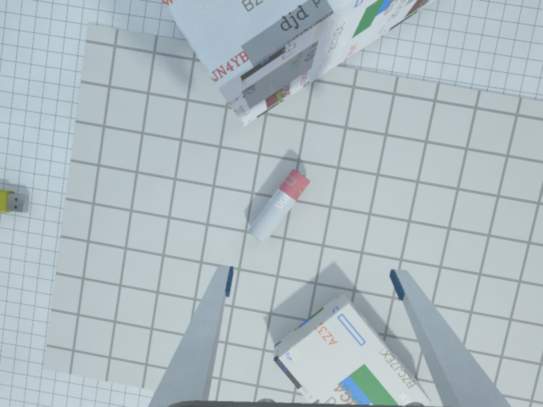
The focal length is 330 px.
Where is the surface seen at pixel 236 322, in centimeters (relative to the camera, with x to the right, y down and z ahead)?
(-2.5, 8.4, 22.9)

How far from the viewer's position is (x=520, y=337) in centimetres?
22.3

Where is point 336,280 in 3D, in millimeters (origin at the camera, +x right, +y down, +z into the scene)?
(45, 53, 225)

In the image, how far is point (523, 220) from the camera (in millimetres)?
218

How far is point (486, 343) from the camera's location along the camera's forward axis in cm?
22.4

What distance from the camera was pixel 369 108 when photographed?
21.6 cm

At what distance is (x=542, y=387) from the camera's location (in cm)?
22.5

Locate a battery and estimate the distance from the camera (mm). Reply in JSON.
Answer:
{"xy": [279, 205], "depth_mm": 208}

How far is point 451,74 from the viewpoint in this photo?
0.214m

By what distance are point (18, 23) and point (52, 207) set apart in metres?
0.126

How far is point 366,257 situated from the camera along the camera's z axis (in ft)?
0.732

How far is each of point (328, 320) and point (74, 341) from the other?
18.2 centimetres

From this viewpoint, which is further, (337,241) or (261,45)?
(337,241)

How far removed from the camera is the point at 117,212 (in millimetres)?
227

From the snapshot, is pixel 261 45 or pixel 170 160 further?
pixel 170 160

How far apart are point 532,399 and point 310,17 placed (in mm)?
284

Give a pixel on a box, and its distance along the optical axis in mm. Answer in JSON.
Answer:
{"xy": [345, 360], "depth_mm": 208}

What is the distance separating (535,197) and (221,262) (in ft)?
0.703
